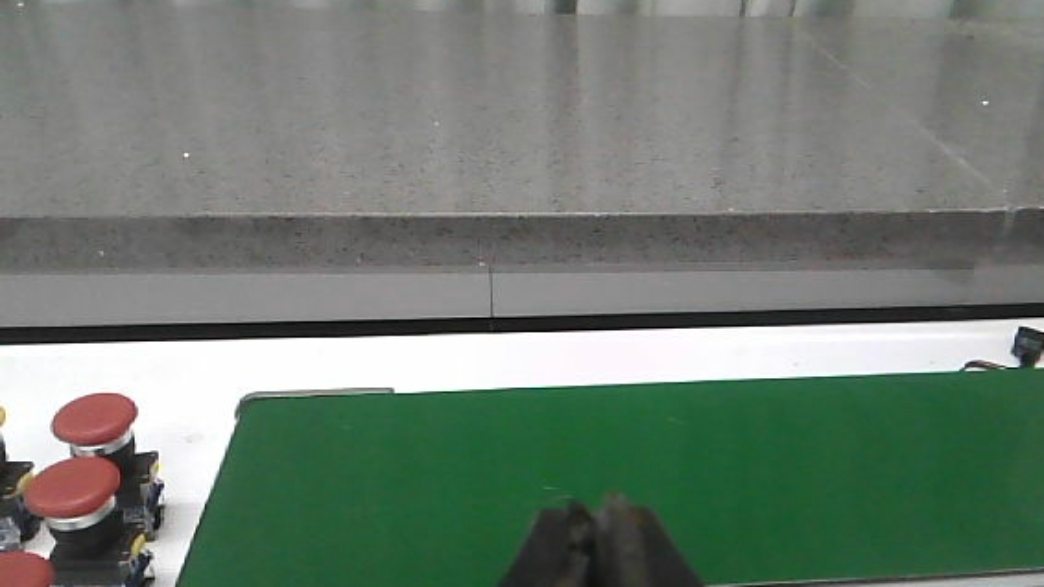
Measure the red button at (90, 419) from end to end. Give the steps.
True size ≈ 3.7 cm
Opposite edges: (54, 419), (133, 419)
Apparent size = 133 - 54 = 79 px
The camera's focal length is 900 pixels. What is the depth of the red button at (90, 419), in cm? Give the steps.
Depth = focal length · true size / apparent size = 900 · 3.7 / 79 = 42.2 cm
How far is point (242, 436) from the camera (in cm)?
44.6
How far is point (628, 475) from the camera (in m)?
0.428
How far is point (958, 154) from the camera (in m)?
0.750
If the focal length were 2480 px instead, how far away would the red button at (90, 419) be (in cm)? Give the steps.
Depth = focal length · true size / apparent size = 2480 · 3.7 / 79 = 116.2 cm
